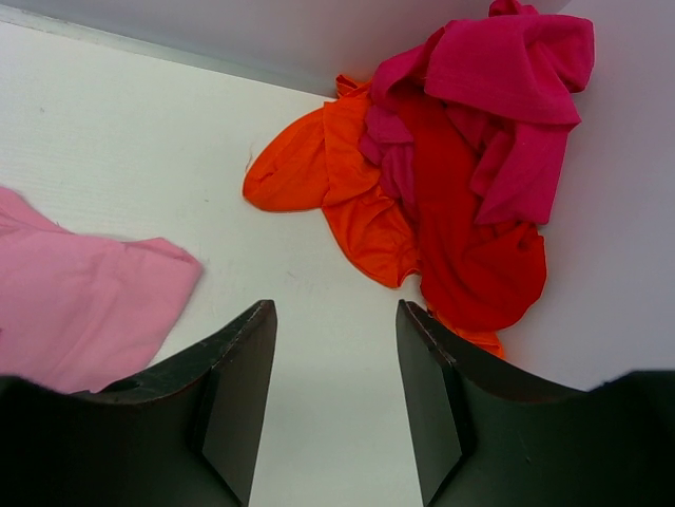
Query: Would the pink t-shirt near column 92, row 305 need to move right or left in this photo to end up aligned with the gripper?
(1) right
(2) left
Result: 1
Query: Pick the orange cloth near column 312, row 168 as your reference: is the pink t-shirt near column 92, row 305 to the left or to the right in the frame?
(1) left
(2) right
Result: 1
Query: If the robot picked up the orange cloth near column 312, row 168, which way would it have to carry it in the image to reach the pink t-shirt near column 92, row 305, down or up?
(1) down
(2) up
Result: 1
